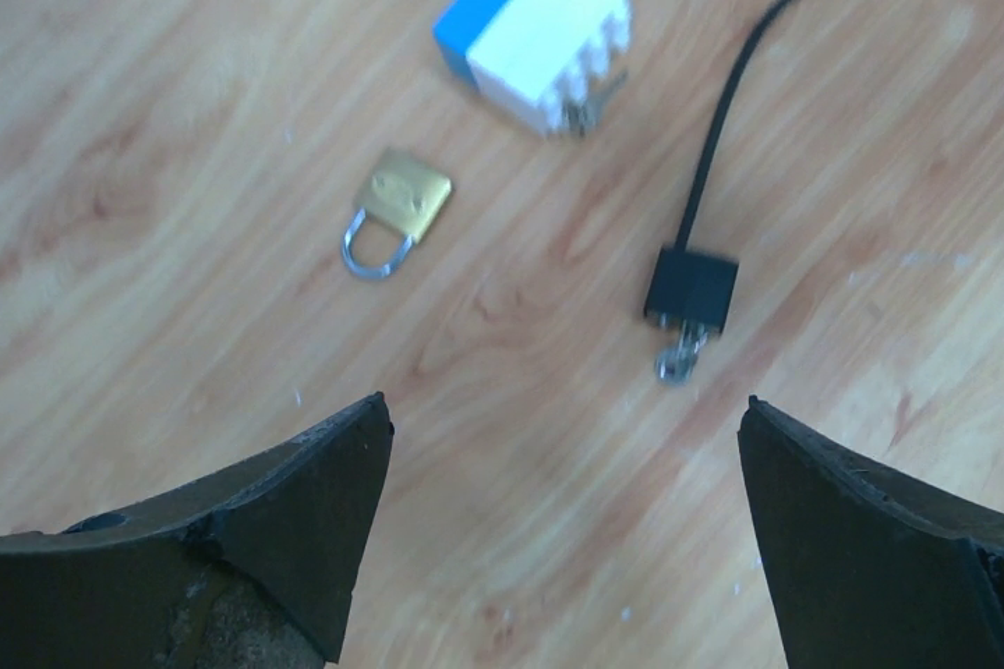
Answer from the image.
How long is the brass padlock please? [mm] 60 mm
